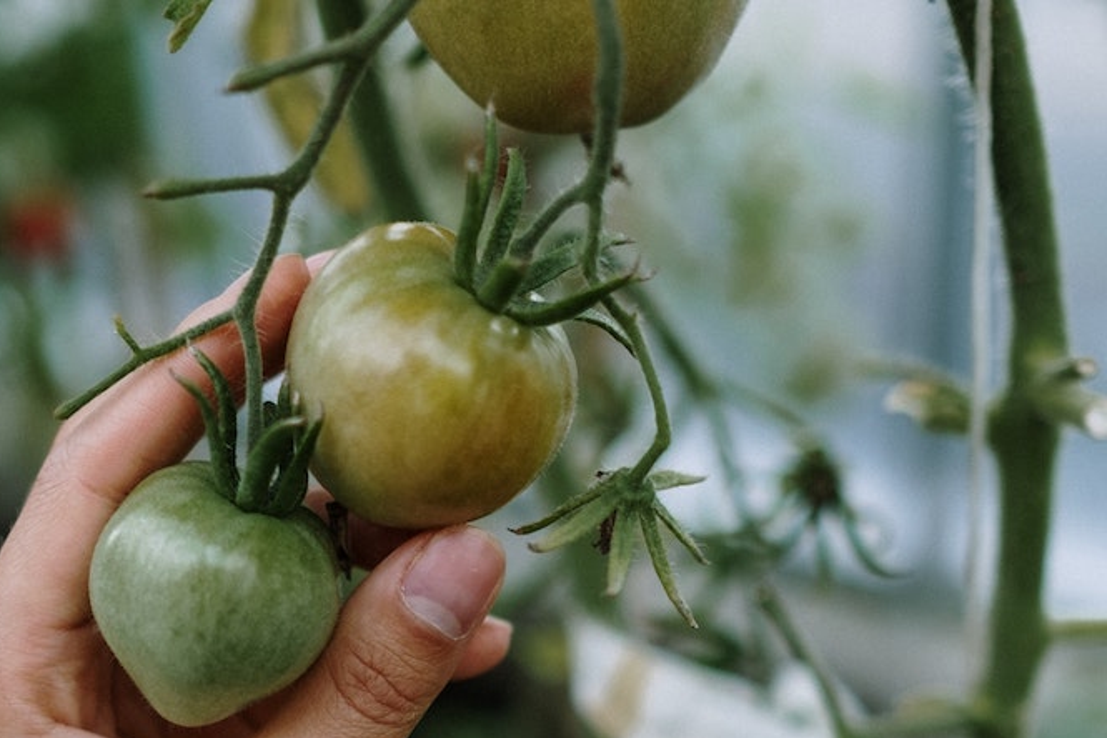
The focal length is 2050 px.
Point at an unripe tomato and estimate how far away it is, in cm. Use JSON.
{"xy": [423, 383], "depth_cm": 38.8}
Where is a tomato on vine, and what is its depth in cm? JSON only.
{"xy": [217, 573], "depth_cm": 39.1}
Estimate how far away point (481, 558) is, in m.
0.428
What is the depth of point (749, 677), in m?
0.603
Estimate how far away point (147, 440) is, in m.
0.474
